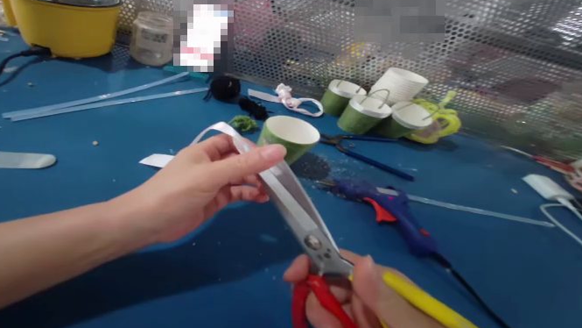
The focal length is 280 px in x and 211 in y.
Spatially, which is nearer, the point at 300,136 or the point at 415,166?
the point at 300,136

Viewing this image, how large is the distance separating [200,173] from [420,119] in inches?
19.04

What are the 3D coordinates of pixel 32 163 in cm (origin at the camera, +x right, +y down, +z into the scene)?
(-26.3, 0.4, 24.4)

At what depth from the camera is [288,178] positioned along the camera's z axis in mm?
213

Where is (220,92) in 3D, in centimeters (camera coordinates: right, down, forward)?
(-12.1, -16.4, 45.2)

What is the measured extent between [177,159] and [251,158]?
0.056m

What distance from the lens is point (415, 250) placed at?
1.221 ft

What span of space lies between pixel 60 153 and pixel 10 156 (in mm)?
43

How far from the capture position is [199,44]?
0.453 metres

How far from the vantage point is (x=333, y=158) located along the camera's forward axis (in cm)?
45.8

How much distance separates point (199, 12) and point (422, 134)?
0.527 m

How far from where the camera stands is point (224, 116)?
43.4cm

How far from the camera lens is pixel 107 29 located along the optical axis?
363 millimetres

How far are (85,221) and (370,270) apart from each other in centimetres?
15.9

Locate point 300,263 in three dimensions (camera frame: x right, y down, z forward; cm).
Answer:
(0.3, 8.8, 22.5)

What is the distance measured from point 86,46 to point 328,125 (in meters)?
0.468

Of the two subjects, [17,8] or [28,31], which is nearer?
[17,8]

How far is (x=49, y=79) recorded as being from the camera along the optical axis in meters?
0.333

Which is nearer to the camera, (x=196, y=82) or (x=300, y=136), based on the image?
(x=300, y=136)

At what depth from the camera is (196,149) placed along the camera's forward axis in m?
0.205

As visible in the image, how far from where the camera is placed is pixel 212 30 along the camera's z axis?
0.445 metres
